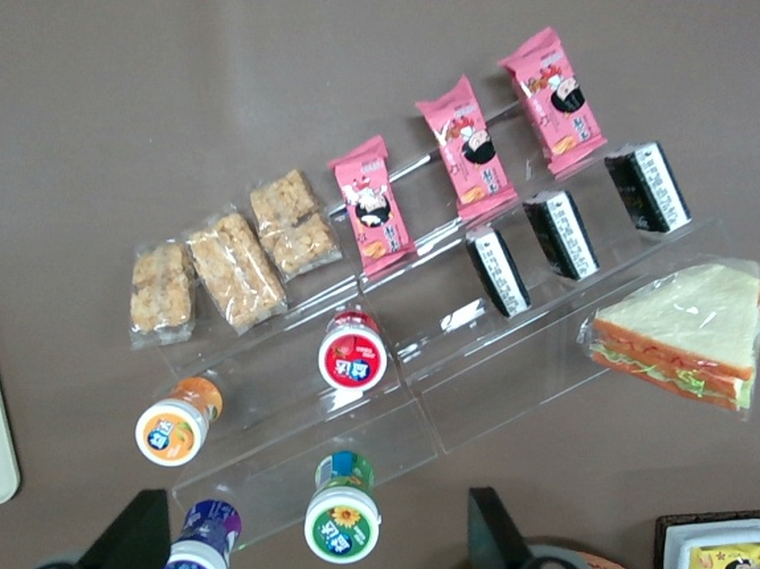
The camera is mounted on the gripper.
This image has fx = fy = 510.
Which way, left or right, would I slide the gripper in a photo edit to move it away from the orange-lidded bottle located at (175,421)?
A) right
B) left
A)
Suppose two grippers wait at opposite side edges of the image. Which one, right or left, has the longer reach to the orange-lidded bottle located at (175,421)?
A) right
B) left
A)
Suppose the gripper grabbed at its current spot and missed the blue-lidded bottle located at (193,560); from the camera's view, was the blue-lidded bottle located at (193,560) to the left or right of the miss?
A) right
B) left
B)
